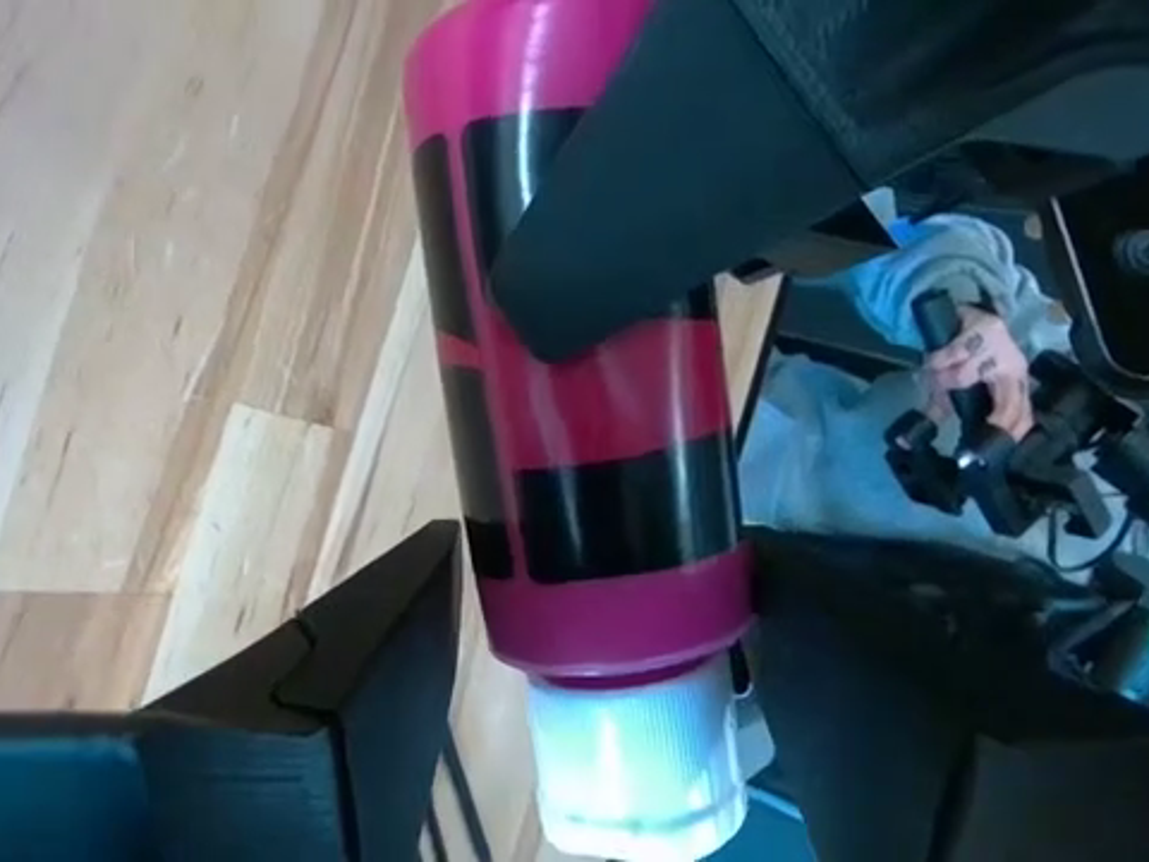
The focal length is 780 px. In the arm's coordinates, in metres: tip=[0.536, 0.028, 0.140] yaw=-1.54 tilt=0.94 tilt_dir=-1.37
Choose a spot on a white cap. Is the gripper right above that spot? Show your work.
White cap: at (642, 767)
Going straight down, the gripper lands at: (157, 457)
Error right in the picture ≈ -0.016 m, ignoring height (the point only appears right of the landing spot because of the viewpoint)
Error up in the picture ≈ -0.018 m
Picture right, in the arm's axes = (cos(yaw), sin(yaw)) = (cos(-1.54), sin(-1.54)) = (0.031, -1.000)
Picture up, in the arm's axes = (-sin(yaw), cos(yaw)) = (1.000, 0.031)
Move = error right × picture right + error up × picture up = -0.016 × (0.031, -1.000) + (-0.018) × (1.000, 0.031) = (-0.018, 0.015) m
Goal = tip + move = (0.536, 0.028) + (-0.018, 0.015) = (0.518, 0.043) m
Length of the move = √((-0.018)² + 0.015²) = 0.023 m
Lined up (within 0.02 m)? 0.023 ≥ 0.02, so no
